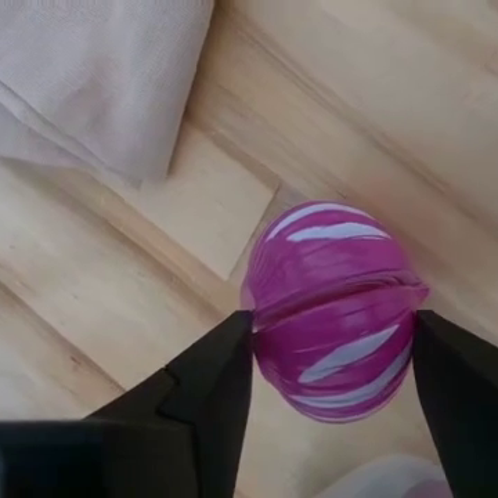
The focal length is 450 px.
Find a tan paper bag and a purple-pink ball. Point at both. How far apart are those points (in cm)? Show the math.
Tan paper bag: at (53, 76), depth ~ 12.9 cm
Purple-pink ball: at (334, 325), depth ~ 9.4 cm
Gap in the image plane ~ 10.2 cm
Depth gap = 12.9 - 9.4 = 3.5 cm
Distance = sqrt(gap in the image plane**2 + depth gap**2) = sqrt(10.2**2 + 3.5**2) = 10.8 cm
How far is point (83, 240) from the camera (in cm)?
18.8
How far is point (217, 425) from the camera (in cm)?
7.1
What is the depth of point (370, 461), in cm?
16.5
